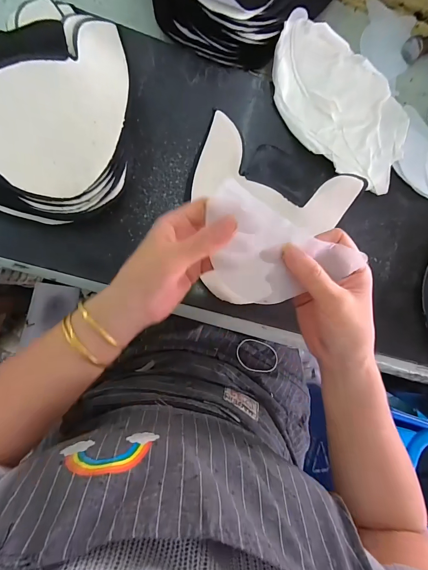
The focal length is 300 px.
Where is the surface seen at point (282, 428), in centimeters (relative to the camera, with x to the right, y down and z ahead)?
(9.6, 19.9, 41.4)

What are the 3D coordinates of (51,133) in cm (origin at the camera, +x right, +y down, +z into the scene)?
(-16.2, -15.1, 29.5)

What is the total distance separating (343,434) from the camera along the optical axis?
27.6 centimetres

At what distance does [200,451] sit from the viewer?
227mm

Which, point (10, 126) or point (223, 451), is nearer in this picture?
point (223, 451)

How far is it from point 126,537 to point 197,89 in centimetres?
41.8

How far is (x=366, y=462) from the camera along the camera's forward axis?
27.3 centimetres

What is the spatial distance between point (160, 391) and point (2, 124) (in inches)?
13.04

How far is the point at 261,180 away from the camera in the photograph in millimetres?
357

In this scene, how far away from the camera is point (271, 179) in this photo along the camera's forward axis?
358 millimetres

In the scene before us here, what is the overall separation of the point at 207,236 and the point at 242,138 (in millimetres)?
203

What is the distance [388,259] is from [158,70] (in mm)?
366

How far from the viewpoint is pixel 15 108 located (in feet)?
0.956

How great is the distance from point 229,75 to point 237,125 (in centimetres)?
6.5

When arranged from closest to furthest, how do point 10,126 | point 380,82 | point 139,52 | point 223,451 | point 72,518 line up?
1. point 72,518
2. point 223,451
3. point 10,126
4. point 139,52
5. point 380,82

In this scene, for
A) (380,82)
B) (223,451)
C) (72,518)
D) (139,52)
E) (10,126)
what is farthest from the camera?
(380,82)

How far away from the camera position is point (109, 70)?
1.022 ft

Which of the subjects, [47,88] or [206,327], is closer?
[47,88]

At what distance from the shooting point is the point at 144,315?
246mm

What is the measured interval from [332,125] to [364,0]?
0.250 metres

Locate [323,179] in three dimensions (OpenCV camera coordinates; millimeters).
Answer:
(133, -129, 357)

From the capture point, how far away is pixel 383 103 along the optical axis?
1.283 feet

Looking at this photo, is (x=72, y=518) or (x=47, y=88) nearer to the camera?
(x=72, y=518)
